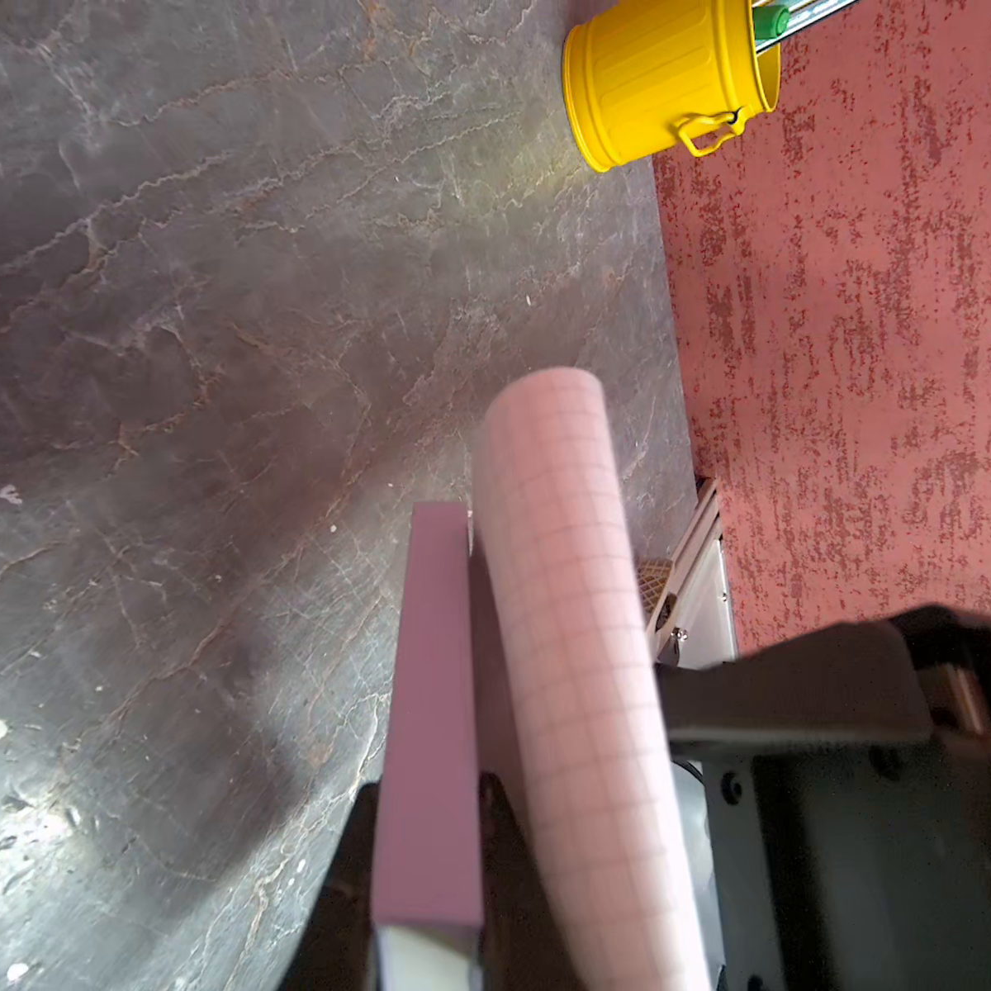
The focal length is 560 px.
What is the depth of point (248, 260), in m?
0.21
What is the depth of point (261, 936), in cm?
20.9
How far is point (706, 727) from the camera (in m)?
0.10
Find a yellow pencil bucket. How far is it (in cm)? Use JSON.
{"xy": [666, 70], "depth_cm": 35.0}
